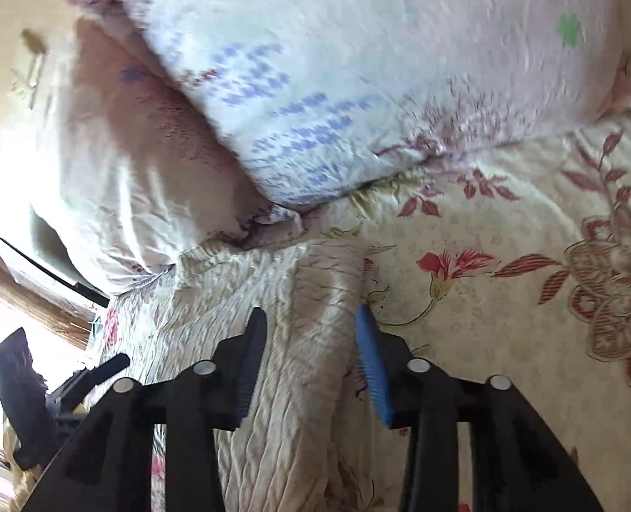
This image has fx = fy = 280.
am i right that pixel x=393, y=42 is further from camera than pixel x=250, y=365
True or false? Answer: True
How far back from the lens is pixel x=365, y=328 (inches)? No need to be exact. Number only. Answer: 4
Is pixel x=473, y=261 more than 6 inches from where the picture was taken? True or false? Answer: False
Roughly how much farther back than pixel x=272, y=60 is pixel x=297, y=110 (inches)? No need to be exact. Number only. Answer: 1
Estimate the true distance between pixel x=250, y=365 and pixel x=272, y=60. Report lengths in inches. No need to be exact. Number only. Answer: 7
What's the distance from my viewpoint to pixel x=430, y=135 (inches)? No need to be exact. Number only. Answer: 6
